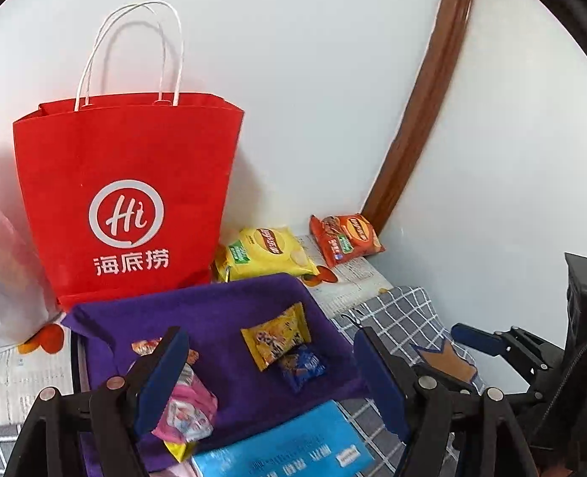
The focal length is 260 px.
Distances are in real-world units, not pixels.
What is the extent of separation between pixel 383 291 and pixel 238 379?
0.36m

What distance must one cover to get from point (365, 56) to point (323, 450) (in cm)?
57.7

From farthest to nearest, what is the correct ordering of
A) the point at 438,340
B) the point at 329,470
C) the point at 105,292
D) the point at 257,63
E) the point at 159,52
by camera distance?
the point at 438,340
the point at 257,63
the point at 105,292
the point at 159,52
the point at 329,470

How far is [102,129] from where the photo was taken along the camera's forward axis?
165 millimetres

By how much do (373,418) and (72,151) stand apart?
0.45 metres

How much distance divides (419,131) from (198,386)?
64.8 centimetres

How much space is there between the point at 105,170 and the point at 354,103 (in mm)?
435

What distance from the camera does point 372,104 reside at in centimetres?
47.3

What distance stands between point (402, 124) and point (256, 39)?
414 millimetres

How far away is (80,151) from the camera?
16.3 centimetres

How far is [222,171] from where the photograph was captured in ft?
0.86

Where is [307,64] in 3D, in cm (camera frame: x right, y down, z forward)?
(2.8, -27.5, 34.4)

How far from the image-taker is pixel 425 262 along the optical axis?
0.59 metres

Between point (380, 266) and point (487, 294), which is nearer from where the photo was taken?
point (487, 294)

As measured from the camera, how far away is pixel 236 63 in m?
0.29

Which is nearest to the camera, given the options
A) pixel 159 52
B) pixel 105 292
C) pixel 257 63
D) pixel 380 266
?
pixel 159 52

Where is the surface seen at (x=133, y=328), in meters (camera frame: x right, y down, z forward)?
(-0.204, 0.113, 0.274)

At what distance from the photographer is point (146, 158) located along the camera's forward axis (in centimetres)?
20.9

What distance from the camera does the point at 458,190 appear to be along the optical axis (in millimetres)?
504

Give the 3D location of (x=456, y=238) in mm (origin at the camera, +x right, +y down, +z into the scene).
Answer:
(381, -9, 523)

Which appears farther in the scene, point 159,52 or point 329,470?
point 159,52

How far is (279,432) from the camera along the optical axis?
186mm

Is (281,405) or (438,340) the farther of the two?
(438,340)
